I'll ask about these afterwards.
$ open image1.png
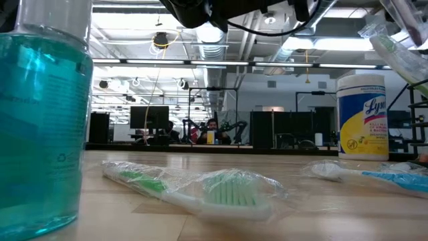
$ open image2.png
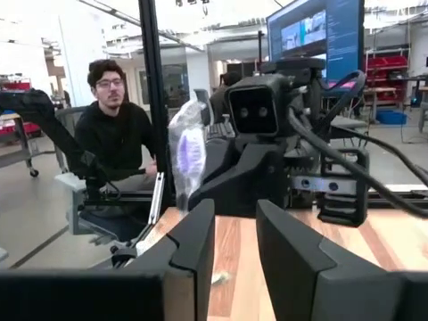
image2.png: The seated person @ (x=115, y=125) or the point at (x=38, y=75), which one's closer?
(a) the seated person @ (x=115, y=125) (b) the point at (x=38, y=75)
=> a
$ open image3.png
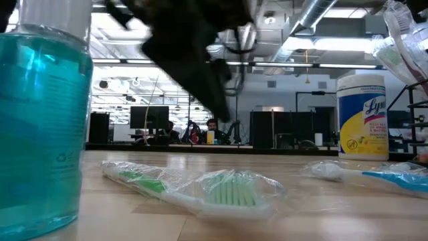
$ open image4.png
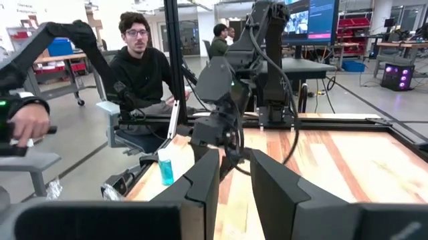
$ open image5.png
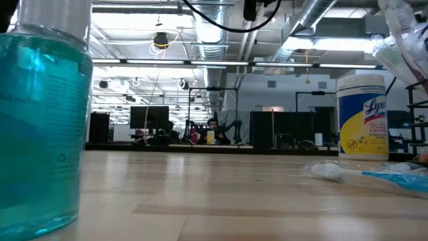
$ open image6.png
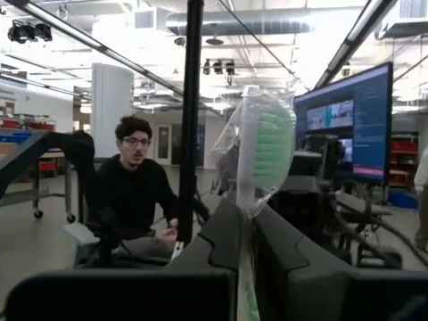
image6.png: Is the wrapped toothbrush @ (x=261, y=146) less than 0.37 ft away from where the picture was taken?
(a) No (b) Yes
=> b
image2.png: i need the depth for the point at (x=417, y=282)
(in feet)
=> 0.1 ft.
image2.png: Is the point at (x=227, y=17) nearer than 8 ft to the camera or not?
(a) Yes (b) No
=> b
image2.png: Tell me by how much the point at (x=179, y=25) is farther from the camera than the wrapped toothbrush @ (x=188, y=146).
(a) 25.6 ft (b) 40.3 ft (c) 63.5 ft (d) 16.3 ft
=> d
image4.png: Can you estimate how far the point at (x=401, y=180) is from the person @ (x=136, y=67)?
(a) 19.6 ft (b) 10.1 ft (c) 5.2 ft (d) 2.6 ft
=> c
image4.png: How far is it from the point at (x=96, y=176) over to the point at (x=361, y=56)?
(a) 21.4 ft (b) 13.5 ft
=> a
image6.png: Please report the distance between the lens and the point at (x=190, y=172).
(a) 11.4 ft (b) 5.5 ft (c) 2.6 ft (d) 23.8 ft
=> c
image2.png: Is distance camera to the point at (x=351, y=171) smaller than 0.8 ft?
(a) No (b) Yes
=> b
